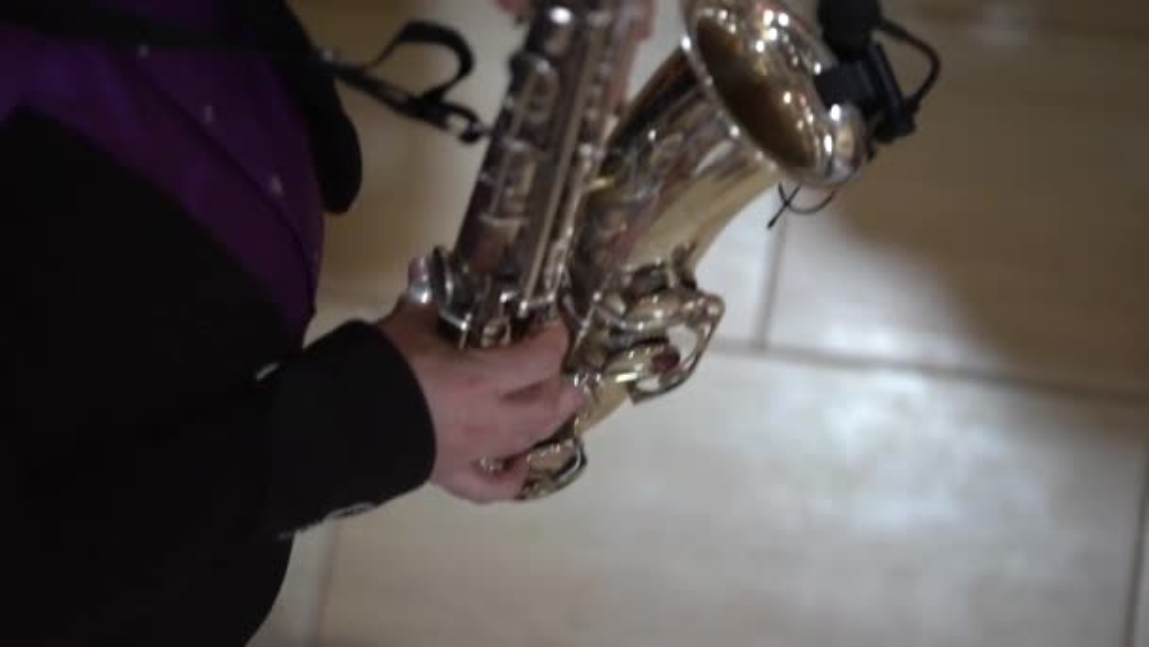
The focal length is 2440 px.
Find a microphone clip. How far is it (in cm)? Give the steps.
Position in the image: (875, 78)
Opposite edges: (840, 23), (909, 135)
Apparent size = sqrt((909 - 840)^2 + (135 - 23)^2) = 132 px
Actual size ≈ 7.0 cm
Distance = focal length * actual size / apparent size = 2440 * 7.0 / 132 = 129.4 cm
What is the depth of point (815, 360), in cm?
176.7
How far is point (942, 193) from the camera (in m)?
1.797
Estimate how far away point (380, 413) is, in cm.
115.5
